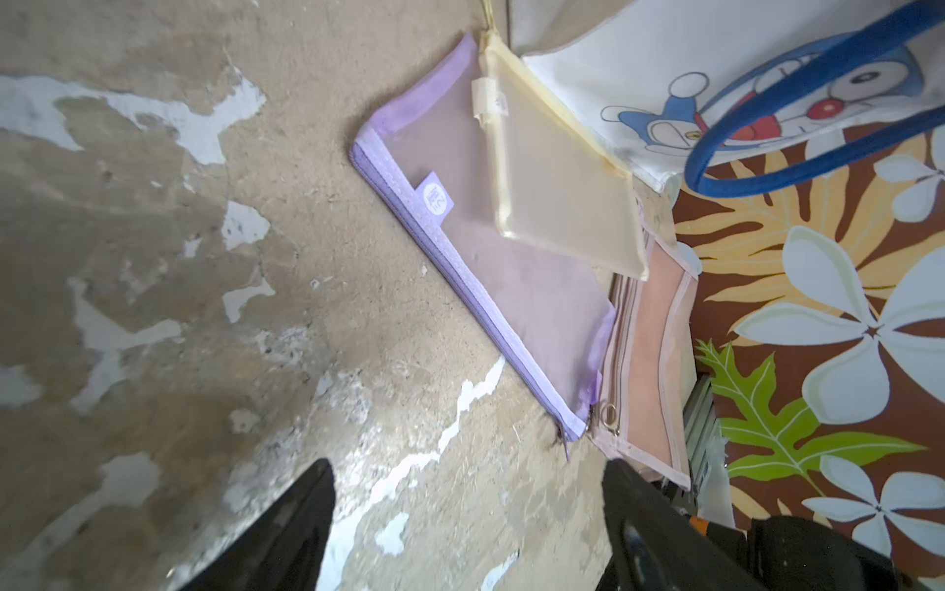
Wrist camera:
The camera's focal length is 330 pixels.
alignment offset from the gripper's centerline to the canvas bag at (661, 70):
12.8 cm to the right, 11.2 cm up.
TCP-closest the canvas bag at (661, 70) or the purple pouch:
The purple pouch.
